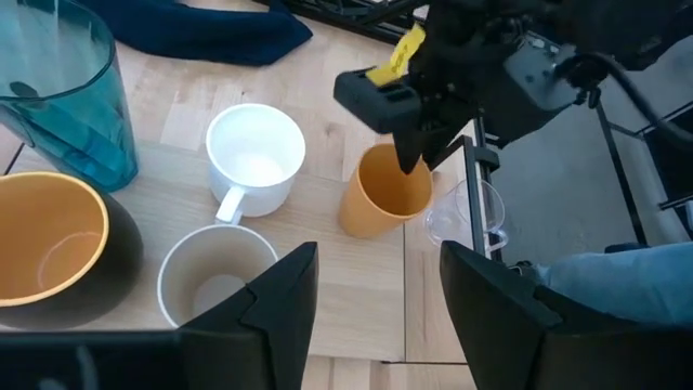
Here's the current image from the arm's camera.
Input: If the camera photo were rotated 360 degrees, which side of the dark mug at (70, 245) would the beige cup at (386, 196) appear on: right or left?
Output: right
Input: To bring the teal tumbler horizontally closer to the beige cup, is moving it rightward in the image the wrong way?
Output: no
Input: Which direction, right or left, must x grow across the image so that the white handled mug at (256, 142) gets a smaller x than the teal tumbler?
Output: left
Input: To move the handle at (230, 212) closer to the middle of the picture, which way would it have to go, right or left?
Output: right
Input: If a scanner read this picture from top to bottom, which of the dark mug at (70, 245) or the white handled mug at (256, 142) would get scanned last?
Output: the dark mug
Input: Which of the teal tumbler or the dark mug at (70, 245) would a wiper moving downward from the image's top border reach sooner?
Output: the teal tumbler
